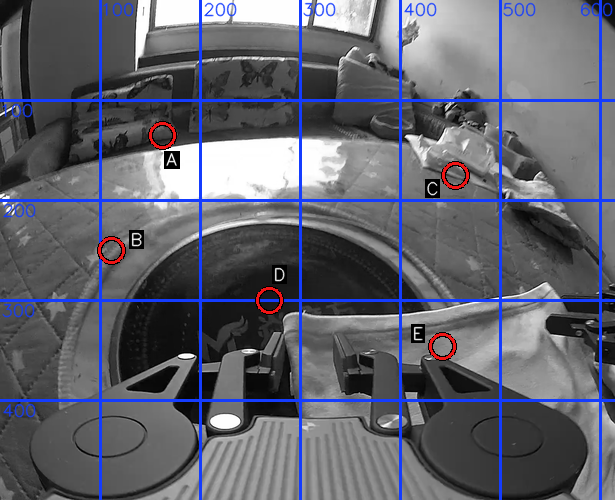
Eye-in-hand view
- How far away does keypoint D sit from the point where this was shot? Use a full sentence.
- From the lens, keypoint D is about 20.6 centimeters away.
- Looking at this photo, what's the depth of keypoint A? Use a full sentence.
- The distance from the camera to keypoint A comes out to 119.5 centimeters.
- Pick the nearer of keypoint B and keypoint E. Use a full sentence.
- Measured from the camera, the closer of keypoint B and keypoint E is keypoint E.
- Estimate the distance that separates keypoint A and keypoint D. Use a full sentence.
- Between keypoint A and keypoint D, the distance is 141.4 centimeters.
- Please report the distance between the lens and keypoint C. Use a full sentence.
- The distance between the lens and keypoint C is 45.2 centimeters.
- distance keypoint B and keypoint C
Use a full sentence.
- The vector from keypoint B to keypoint C has a length of 52.6 centimeters.
